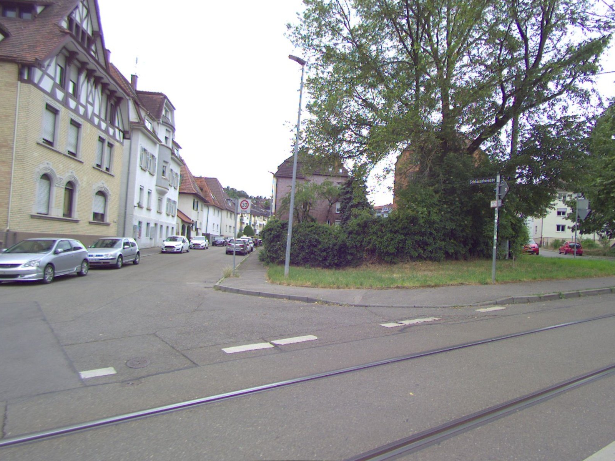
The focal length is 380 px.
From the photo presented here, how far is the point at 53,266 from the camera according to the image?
1235 centimetres

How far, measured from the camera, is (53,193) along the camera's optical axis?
60.7 feet

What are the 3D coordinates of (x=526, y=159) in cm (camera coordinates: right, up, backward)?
(973, 304, -1718)

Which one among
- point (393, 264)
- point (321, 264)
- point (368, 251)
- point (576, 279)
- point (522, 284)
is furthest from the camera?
point (321, 264)

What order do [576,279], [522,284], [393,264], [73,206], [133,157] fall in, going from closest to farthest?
[522,284]
[576,279]
[393,264]
[73,206]
[133,157]

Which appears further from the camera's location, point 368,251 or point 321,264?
point 321,264

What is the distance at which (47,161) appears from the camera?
17.8 meters

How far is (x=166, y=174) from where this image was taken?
120ft

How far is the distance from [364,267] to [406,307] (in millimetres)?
7309

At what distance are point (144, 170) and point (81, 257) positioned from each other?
755 inches

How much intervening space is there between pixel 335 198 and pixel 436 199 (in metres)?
47.3

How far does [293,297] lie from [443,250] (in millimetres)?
11232

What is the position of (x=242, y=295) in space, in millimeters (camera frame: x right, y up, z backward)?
(-1655, -1607, -9631)

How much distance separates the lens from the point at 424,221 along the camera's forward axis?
16268 mm

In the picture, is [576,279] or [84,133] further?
[84,133]

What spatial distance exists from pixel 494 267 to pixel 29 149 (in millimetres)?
20018

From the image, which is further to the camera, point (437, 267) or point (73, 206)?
point (73, 206)

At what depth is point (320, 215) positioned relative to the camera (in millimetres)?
64211

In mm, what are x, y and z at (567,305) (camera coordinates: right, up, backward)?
(5902, -1641, -8786)

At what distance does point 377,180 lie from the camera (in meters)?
16.3

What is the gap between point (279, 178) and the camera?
209ft

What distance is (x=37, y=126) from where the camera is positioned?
16995 millimetres

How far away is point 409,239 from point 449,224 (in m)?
1.95
